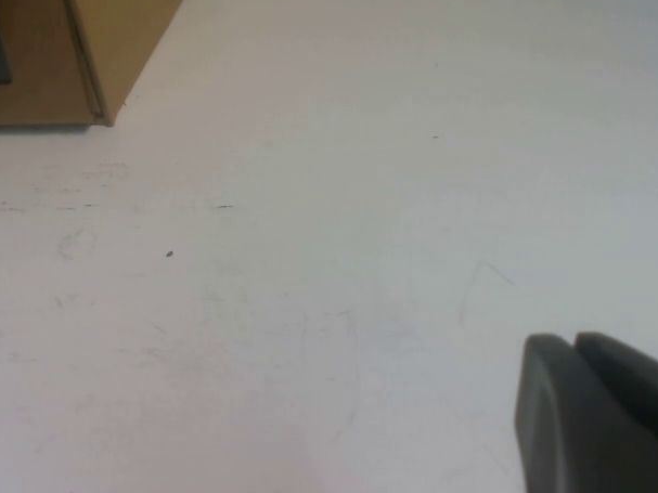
1. Not the pixel distance, the real one: how far is the spot at (489,222) from the spot at (88,347)? Report lengths in cm.
21.2 centimetres.
2. Check which of the spot at (505,471) and the spot at (34,192) is farther from the camera.
The spot at (34,192).
3. Depth to the spot at (489,222), please. Report lengths in cm.
35.4 centimetres.
